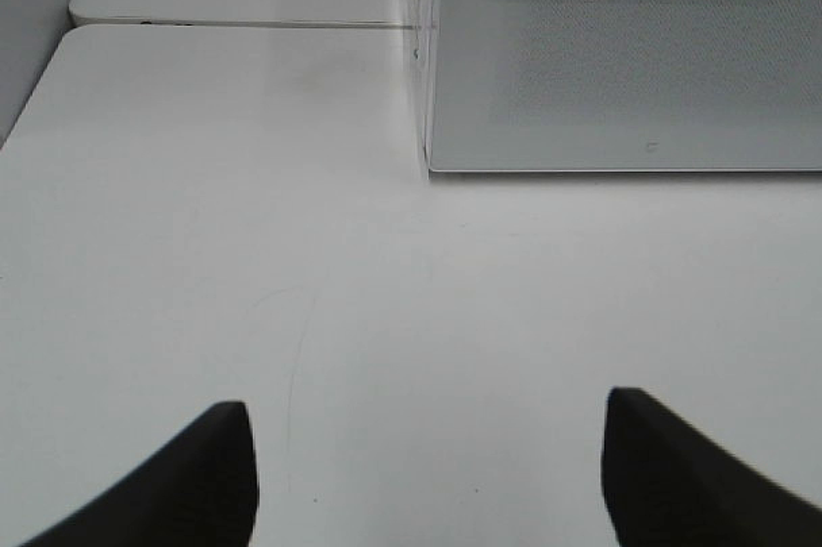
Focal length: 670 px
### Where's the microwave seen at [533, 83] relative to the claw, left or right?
Right.

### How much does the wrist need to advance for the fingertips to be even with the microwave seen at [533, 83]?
About 41.8 cm.

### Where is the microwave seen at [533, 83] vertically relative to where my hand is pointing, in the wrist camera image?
4.0 cm up.

